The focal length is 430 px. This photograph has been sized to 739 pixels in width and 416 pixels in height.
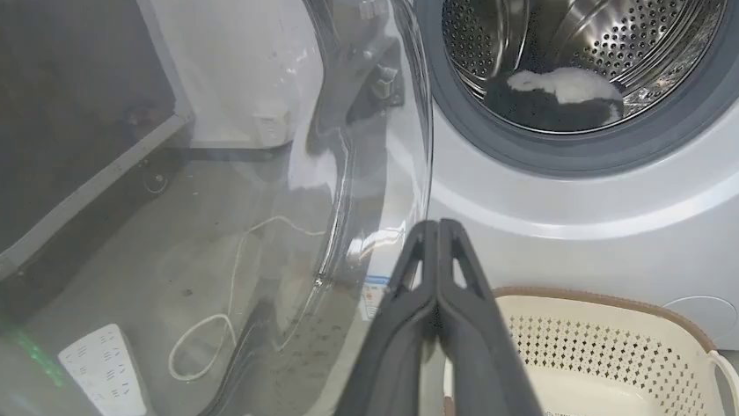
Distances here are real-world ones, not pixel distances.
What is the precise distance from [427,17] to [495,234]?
10.63 inches

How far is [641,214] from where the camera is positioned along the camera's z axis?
1.541 ft

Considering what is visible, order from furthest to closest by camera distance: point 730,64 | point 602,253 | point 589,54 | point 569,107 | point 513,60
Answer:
point 513,60 > point 589,54 > point 569,107 > point 602,253 > point 730,64

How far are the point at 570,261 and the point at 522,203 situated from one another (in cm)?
10.3

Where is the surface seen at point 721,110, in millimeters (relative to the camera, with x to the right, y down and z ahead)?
(357, -101, 382)

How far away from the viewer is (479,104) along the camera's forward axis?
47.9 cm

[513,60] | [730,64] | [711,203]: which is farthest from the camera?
[513,60]

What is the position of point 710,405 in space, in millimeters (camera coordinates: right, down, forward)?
(371, 220, 412)

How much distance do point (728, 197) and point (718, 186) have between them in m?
0.02

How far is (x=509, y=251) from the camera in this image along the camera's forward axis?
1.771 ft

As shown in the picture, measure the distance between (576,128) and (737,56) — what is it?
20.6 centimetres

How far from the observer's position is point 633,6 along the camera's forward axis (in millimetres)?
615

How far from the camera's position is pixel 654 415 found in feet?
1.70

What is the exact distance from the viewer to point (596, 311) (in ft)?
1.74

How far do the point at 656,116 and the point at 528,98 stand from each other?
0.580ft

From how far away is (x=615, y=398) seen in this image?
554 millimetres

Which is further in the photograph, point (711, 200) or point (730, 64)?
point (711, 200)

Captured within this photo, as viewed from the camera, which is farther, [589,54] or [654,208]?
[589,54]

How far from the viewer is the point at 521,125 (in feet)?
1.83

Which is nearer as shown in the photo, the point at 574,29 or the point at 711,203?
the point at 711,203

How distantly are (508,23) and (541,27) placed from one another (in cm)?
5.8

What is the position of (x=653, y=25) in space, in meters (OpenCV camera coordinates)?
(0.438, -0.288, 0.602)

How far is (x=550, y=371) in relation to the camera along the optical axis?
60.0cm
